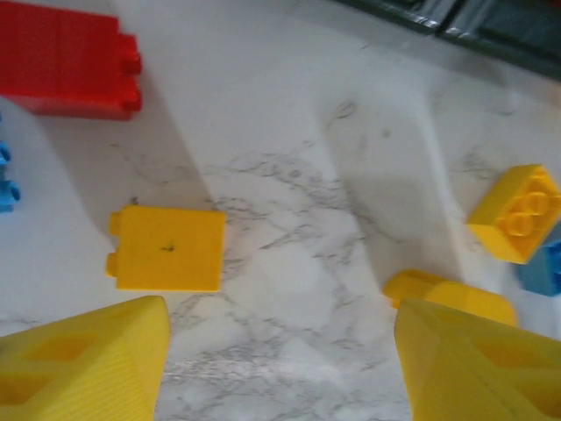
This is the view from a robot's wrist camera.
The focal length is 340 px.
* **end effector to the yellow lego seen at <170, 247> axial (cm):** 4
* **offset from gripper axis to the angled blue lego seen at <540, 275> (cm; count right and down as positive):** [15, 6]
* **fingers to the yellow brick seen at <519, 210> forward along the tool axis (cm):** 10
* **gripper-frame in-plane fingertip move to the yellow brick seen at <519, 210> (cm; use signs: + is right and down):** [13, 2]
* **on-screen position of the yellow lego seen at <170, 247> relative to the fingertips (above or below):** above
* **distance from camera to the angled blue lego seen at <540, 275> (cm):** 20
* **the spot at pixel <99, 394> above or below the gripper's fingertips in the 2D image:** below
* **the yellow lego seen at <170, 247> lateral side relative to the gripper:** left
